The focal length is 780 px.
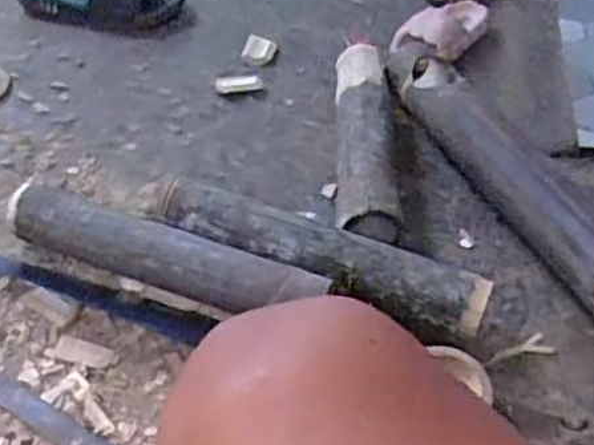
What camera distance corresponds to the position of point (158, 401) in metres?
0.737

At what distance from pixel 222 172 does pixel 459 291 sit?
0.336 meters

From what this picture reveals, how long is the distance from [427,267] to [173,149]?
0.350 m

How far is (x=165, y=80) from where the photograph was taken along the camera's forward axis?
104.2 cm

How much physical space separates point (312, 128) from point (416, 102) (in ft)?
0.449

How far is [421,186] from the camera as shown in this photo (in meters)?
0.938

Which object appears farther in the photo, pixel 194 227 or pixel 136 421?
pixel 194 227

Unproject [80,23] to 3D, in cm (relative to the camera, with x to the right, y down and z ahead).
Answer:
(-31.5, -29.1, 111.6)

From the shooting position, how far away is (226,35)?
1.117 meters

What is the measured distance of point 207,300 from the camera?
796mm

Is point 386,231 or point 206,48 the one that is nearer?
point 386,231

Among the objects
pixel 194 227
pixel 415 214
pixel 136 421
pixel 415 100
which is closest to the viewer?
pixel 136 421

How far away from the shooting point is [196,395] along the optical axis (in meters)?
0.278

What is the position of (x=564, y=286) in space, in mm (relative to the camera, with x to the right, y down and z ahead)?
(290, 70, 877)

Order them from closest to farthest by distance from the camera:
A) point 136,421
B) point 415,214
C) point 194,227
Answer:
1. point 136,421
2. point 194,227
3. point 415,214

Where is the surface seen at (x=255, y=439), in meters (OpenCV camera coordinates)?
(-0.014, 0.075, 0.270)

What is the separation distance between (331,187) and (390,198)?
103 millimetres

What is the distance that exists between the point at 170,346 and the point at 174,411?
50.2 centimetres

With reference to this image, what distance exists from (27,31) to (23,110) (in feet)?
0.617

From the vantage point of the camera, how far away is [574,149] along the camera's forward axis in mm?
1010

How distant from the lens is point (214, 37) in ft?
3.620

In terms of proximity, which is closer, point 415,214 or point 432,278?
point 432,278

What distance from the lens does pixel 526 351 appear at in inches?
32.74
